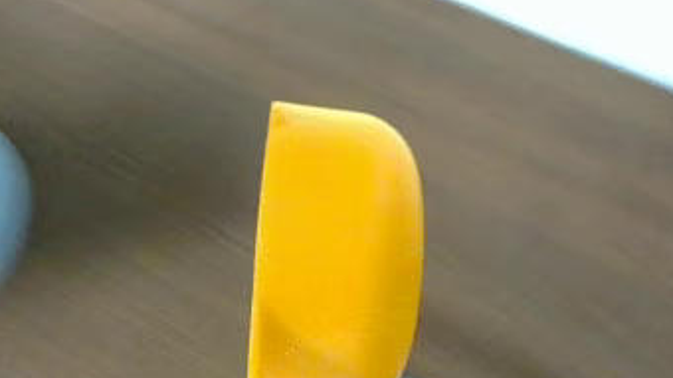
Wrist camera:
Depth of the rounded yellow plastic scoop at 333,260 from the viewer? roughly 10.4 centimeters
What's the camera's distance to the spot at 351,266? roughly 10.5 centimeters
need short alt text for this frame A smooth yellow object with a rounded corner in front of a blurry brown surface.
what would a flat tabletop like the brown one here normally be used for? It's normally used as a surface to put things on or work at.
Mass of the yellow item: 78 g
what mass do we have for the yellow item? 78 g
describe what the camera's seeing A bright yellow, round-cornered object rises from the bottom edge over a blurred brown surface, with part of a light blue shape at the left and a white area at the top right.
